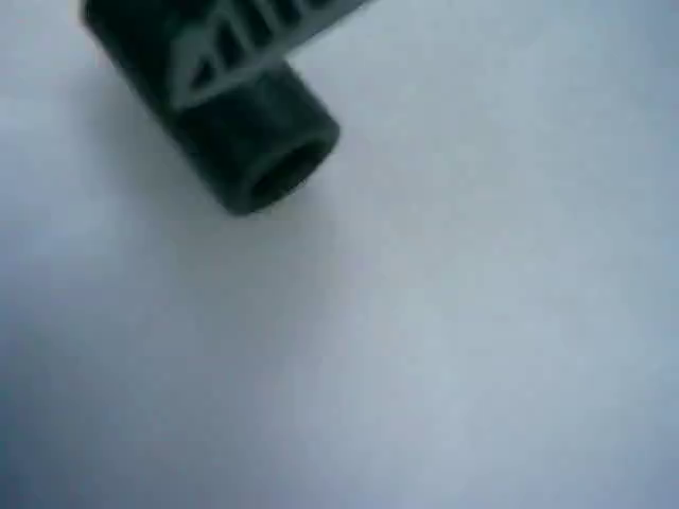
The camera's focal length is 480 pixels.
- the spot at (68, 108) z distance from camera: 5.2 centimetres
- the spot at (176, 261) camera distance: 5.0 centimetres
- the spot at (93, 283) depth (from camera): 4.9 centimetres
